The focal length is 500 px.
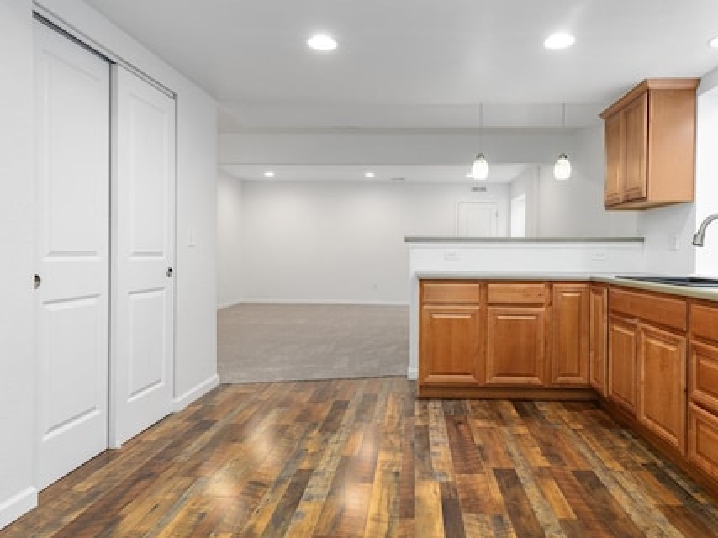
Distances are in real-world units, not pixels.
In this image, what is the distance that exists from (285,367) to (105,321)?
2007 mm

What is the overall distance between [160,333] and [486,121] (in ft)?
11.3

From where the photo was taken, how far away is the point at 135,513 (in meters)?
2.11

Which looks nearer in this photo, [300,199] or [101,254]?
[101,254]

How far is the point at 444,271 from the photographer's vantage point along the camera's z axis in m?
3.90

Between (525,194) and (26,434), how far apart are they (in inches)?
291

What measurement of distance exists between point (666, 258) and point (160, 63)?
12.1ft

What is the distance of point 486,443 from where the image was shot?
272 cm

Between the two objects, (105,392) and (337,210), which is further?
(337,210)

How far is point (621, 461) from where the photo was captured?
243 cm

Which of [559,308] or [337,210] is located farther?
[337,210]

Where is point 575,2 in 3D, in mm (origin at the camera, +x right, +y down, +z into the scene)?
(1027, -1260, 2252)

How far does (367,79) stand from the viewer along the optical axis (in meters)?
3.53

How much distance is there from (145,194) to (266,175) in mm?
6066

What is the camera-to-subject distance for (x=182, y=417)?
3.31 metres

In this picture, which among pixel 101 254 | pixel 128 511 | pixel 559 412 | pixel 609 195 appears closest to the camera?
pixel 128 511

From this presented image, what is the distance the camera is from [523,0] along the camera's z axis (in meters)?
2.26

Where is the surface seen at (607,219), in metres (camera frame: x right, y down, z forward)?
(2.43, -0.48, 4.69)

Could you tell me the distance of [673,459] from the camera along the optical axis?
7.79 ft

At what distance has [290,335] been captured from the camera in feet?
20.3

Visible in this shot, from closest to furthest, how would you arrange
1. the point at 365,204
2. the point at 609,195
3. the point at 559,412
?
1. the point at 559,412
2. the point at 609,195
3. the point at 365,204

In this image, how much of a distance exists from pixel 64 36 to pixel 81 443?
6.38ft

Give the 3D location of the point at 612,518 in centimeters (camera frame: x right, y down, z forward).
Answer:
(98, 96, 189)
